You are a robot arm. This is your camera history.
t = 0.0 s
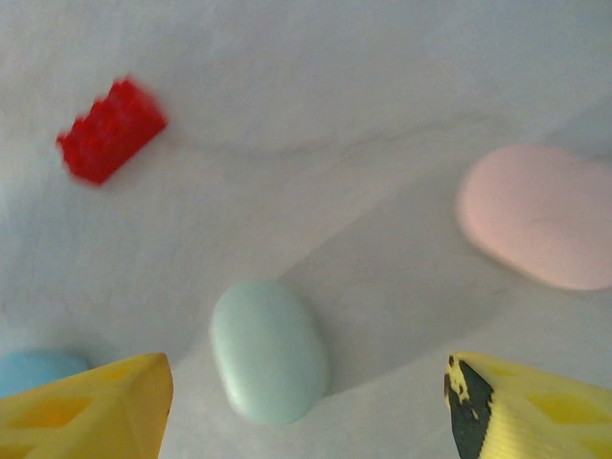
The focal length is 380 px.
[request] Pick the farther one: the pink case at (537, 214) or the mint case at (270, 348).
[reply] The mint case.
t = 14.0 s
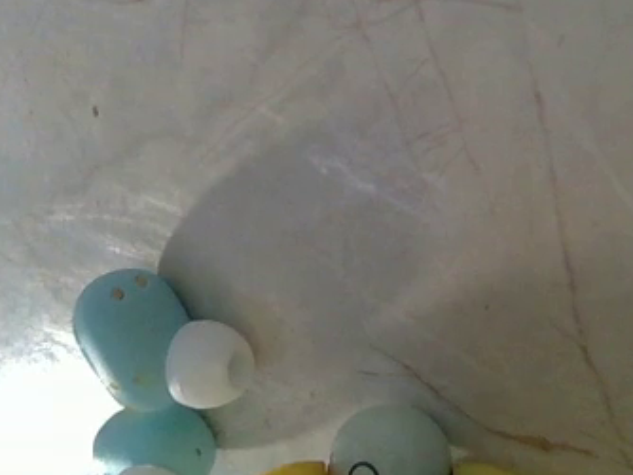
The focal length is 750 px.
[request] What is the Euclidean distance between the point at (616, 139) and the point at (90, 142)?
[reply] 7.8 centimetres.
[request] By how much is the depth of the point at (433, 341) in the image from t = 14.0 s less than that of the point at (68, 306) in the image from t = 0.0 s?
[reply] 13.6 centimetres.
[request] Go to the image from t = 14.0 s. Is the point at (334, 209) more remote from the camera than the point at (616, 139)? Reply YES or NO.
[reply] YES.
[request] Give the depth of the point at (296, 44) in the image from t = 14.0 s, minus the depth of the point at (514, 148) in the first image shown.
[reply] -5.1 centimetres.
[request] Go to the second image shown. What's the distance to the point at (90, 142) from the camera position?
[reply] 11.4 centimetres.
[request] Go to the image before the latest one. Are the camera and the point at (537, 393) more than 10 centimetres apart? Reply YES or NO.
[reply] NO.
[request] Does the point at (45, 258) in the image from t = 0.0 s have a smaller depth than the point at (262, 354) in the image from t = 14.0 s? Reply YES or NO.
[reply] NO.
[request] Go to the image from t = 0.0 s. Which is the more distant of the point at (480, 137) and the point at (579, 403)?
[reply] The point at (480, 137).
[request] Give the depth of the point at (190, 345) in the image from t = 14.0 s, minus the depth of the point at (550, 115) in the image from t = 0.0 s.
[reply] -5.1 centimetres.
